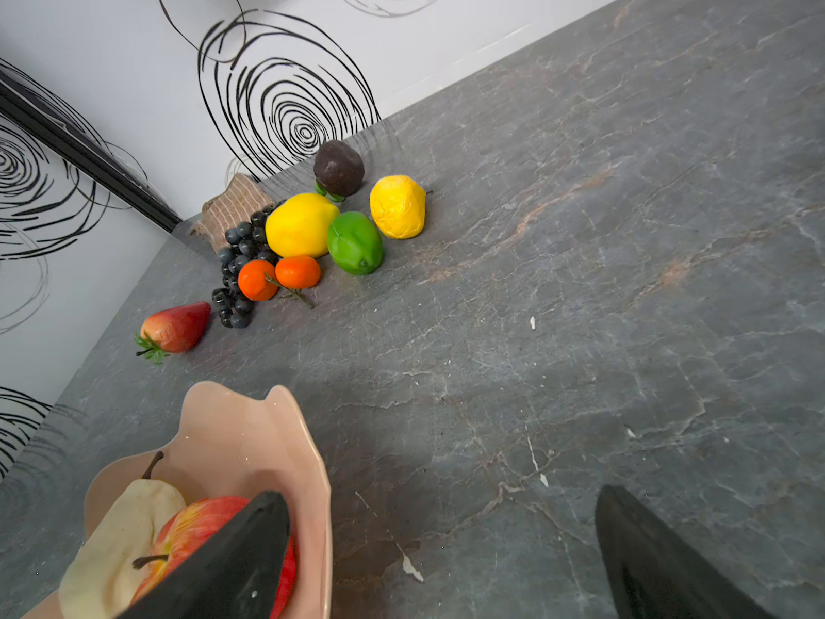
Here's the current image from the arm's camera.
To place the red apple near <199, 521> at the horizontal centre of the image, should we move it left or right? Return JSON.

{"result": "right"}

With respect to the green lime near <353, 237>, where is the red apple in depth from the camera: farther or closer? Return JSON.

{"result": "closer"}

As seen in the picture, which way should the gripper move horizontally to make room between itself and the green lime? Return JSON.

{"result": "right"}

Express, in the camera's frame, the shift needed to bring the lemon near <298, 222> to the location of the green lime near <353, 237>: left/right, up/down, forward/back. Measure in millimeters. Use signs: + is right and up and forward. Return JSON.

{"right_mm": 69, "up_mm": -24, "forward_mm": -47}

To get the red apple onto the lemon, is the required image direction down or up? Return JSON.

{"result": "up"}

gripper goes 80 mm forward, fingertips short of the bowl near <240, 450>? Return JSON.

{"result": true}

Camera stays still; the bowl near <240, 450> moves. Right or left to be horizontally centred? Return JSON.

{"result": "right"}

